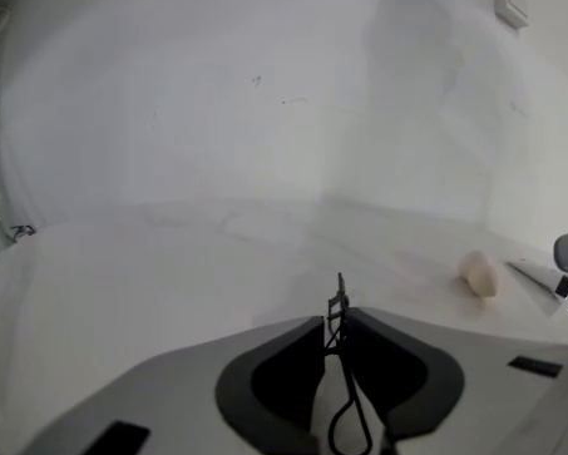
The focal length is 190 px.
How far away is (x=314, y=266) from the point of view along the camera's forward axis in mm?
177

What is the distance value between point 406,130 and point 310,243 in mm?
290

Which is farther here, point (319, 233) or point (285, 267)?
point (319, 233)

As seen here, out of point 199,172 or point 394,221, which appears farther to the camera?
point 199,172

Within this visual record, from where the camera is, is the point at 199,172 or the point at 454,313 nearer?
the point at 454,313

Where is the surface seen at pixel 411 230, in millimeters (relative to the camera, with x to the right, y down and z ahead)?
(214, 5, 271)

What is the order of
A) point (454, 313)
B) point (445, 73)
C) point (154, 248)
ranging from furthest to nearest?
point (445, 73) > point (154, 248) > point (454, 313)

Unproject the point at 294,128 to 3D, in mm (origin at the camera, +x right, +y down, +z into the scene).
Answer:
(13, -178, 316)

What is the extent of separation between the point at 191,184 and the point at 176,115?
0.14 m

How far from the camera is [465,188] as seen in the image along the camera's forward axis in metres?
0.29

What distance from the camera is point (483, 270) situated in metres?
0.13

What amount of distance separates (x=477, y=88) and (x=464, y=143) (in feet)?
0.43

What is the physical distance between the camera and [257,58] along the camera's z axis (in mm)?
275

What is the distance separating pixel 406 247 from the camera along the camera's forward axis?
219 millimetres

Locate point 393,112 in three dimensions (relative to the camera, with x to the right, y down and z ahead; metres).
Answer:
(0.192, -0.215, 0.274)

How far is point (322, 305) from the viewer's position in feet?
0.44

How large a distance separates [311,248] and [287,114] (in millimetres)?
250

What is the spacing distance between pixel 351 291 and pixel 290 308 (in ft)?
0.18

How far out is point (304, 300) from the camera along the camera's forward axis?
0.14 m

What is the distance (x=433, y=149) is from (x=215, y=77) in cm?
44.5

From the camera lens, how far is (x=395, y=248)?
0.21 meters

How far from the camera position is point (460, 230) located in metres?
0.30

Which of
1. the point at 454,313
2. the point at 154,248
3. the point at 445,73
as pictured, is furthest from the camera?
the point at 445,73
